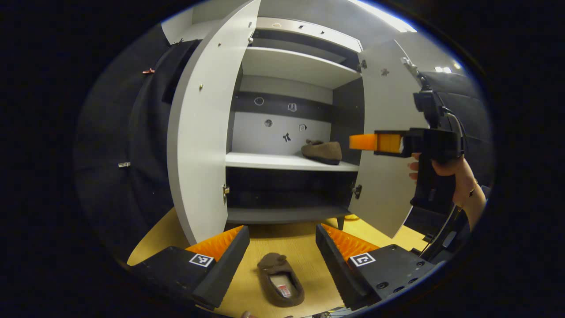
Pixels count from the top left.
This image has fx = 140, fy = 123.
Of the spot at pixel [216, 97] and the spot at pixel [244, 186], the one with the larger depth is the spot at pixel [244, 186].
As far as I can tell, the spot at pixel [219, 75] is 19.3 cm from the camera.
In camera coordinates, the spot at pixel [350, 73] has a depth of 43.0 cm.
Of the spot at pixel [246, 70] and the spot at pixel [188, 246], the one farther from the camera is the spot at pixel [246, 70].
Going straight from the spot at pixel [350, 73] to the spot at pixel [246, 70] covers 46.3 cm.
The spot at pixel [280, 108] sits 64.7 cm from the camera.
The direct distance between the spot at pixel [216, 97] and the spot at pixel [244, 186] works out to 50.5 cm.
